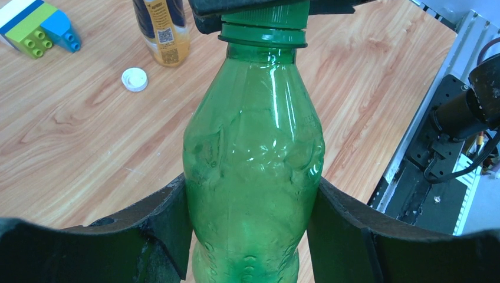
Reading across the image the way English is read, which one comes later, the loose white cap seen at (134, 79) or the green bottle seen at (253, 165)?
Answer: the green bottle
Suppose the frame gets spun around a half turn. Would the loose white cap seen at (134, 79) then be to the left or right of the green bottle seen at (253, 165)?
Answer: right
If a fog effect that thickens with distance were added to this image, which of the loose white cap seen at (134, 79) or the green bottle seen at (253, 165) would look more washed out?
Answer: the loose white cap
